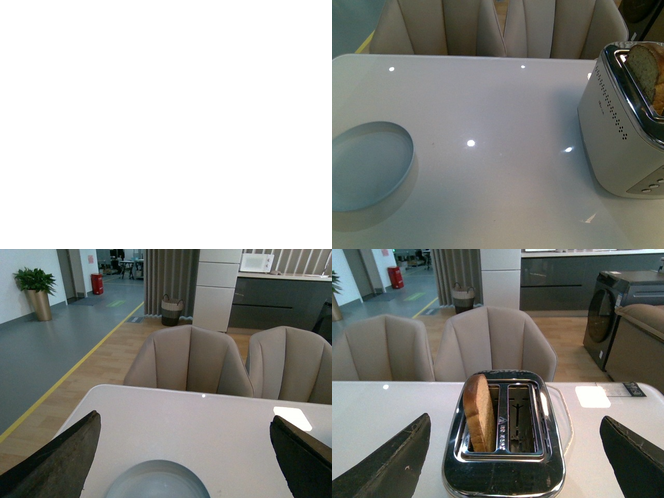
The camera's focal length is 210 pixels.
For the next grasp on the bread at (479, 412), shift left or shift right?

Left.

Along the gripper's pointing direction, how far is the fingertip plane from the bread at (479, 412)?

About 13.6 cm.

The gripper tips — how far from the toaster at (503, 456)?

About 16.9 cm.

